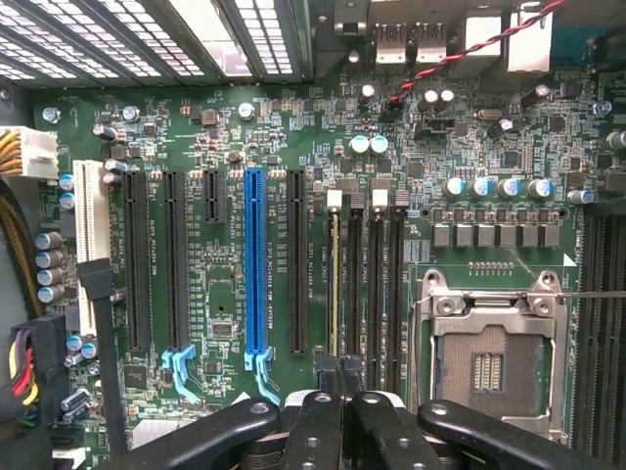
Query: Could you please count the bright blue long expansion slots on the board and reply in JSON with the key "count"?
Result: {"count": 1}
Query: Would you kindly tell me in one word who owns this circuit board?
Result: Unknown
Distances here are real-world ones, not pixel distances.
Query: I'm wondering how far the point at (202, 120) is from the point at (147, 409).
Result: roughly 15.6 cm
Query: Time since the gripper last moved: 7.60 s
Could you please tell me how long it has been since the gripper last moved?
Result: 7.60 s
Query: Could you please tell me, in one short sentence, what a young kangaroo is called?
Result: A young kangaroo is called a joey.
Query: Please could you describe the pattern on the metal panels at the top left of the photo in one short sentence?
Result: They have a grid of small openings with light showing through.
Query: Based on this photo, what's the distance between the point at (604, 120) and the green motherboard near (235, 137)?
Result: roughly 18.1 cm
